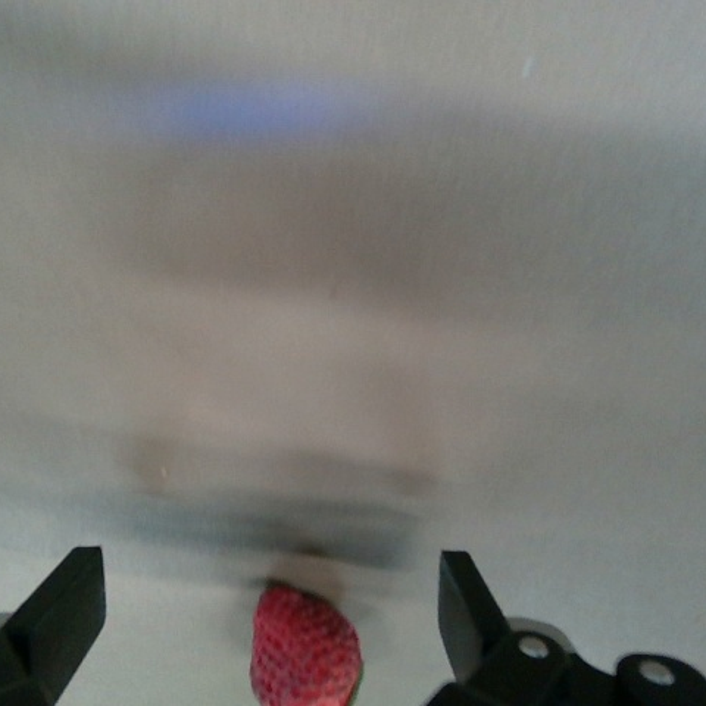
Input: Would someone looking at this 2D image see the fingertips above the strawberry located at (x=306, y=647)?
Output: yes
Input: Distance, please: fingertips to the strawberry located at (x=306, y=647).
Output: roughly 2.5 centimetres
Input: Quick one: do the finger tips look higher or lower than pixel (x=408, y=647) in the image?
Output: higher
